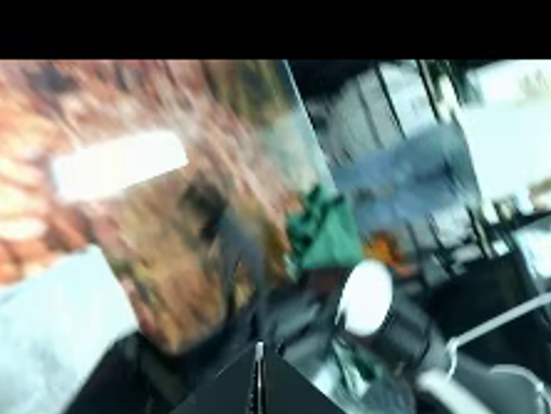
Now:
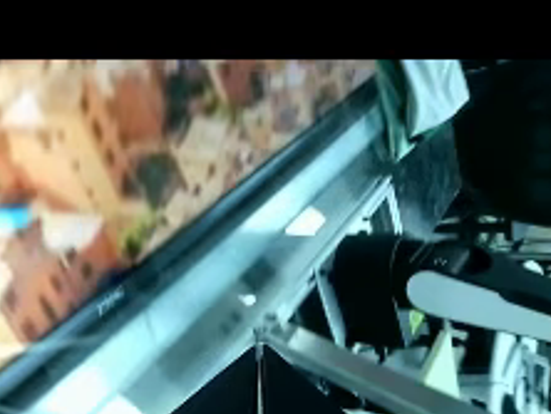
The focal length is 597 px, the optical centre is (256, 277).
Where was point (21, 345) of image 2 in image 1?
out of view
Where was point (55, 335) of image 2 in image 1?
out of view
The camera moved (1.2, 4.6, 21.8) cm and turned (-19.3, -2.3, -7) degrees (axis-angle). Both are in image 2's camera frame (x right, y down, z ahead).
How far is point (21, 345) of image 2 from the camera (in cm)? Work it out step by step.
In image 1: out of view, so can't triangulate
Depth by eye: about 39.4 cm
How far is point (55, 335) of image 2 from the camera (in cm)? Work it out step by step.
In image 1: out of view, so can't triangulate
Depth by eye: about 41.5 cm
